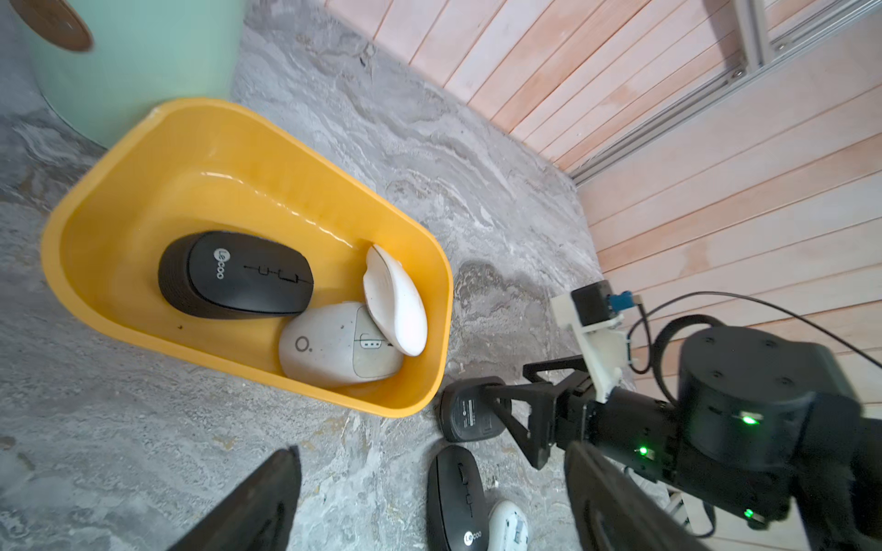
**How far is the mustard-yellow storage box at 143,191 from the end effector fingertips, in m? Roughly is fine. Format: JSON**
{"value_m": 0.24}

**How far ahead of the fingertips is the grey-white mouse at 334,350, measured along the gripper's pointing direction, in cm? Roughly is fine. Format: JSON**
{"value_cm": 13}

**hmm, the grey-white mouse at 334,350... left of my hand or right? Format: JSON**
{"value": "left"}

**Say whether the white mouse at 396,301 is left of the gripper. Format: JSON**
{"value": true}

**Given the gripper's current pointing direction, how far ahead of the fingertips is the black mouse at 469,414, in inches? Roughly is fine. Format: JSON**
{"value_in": 6}

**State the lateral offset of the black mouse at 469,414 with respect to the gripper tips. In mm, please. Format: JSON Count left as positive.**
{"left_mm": -37}

